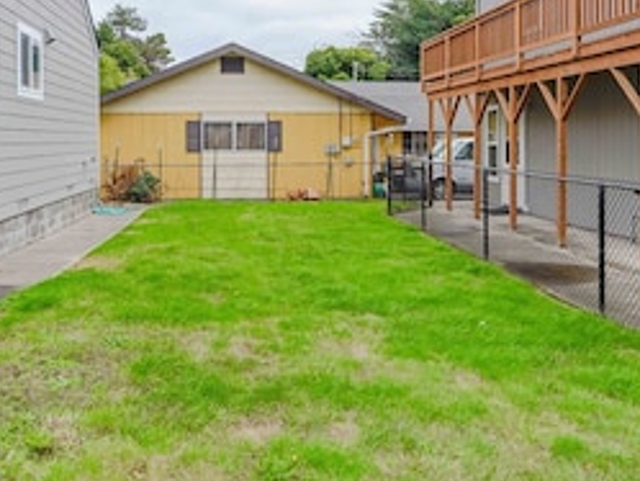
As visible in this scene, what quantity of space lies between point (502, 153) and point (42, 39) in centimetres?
931

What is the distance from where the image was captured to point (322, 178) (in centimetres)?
1953

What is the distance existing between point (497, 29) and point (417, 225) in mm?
3607

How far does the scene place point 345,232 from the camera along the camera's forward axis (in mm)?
11424

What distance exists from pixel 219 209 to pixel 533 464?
12599 mm

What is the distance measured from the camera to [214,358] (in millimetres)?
4948

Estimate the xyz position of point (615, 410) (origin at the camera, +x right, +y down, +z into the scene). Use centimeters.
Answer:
(163, 91, 413)

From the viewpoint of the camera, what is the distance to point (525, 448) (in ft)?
12.0

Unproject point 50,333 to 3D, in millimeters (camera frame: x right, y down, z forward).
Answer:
(-2079, 682, 5447)

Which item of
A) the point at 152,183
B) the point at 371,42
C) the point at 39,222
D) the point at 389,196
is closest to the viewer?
the point at 39,222

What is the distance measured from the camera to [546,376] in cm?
465

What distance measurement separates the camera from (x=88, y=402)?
415 centimetres

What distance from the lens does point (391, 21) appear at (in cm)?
4485

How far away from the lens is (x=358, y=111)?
1959 centimetres

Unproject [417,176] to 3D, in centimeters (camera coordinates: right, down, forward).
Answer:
(224, -157, 1633)

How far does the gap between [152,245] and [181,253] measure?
0.89m

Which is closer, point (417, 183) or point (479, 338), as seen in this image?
point (479, 338)

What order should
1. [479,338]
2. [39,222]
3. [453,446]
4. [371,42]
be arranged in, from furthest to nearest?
1. [371,42]
2. [39,222]
3. [479,338]
4. [453,446]

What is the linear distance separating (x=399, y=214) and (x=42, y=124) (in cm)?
707

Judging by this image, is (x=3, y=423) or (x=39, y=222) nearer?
(x=3, y=423)

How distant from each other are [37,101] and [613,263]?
8148 millimetres

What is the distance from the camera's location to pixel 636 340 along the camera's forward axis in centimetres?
537

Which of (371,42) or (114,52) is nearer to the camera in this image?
(114,52)
